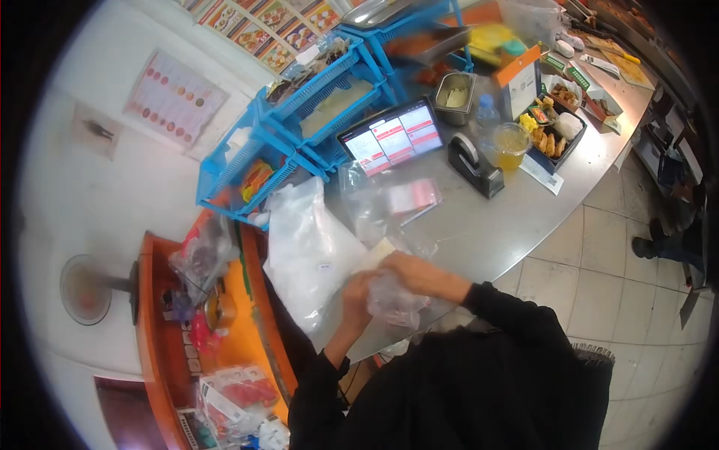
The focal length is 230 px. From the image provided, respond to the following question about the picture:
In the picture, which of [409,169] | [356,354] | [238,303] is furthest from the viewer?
[238,303]

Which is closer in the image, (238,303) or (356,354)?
(356,354)

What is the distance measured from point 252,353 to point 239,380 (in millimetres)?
212

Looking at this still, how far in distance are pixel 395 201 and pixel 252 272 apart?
0.66 m

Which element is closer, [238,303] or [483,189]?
[483,189]

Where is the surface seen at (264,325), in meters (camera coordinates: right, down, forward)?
(-0.406, 0.345, 0.757)

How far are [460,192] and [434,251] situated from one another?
162mm

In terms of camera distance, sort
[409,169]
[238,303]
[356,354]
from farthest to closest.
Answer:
[238,303]
[409,169]
[356,354]

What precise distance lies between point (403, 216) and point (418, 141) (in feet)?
0.71

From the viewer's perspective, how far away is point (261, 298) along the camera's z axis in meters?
0.83

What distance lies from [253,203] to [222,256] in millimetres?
340

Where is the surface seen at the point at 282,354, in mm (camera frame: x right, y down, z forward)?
(-334, 452, 734)

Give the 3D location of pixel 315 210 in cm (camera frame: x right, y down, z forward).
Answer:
(-16.3, -6.9, 65.5)

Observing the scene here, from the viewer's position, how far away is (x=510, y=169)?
495 mm

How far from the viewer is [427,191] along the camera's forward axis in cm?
56.3

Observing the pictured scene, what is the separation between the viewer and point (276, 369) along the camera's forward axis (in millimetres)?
675

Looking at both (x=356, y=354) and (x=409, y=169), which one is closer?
(x=356, y=354)

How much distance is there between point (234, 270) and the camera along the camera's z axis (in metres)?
0.90

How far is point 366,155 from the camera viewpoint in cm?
60.5

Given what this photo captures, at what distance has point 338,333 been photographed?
1.227 ft

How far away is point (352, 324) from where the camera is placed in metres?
0.37

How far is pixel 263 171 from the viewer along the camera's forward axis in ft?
2.11

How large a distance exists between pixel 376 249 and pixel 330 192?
0.33 meters
